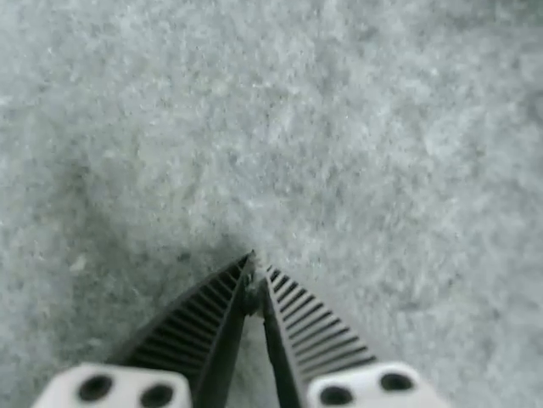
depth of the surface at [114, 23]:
17 cm
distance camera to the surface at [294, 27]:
15 cm
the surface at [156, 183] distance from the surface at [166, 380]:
10 cm
